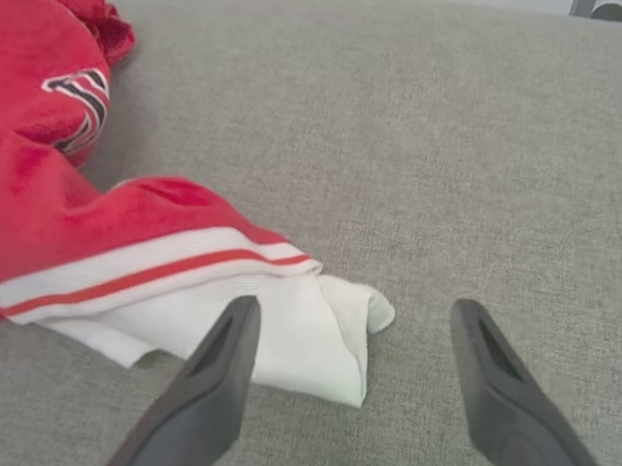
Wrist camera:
Measured from the camera, the closer of the point at x=135, y=447 and the point at x=605, y=201 is the point at x=135, y=447.
The point at x=480, y=197 sits 8.5 inches from the camera.
The point at x=302, y=431 is at a depth of 6.5 inches.
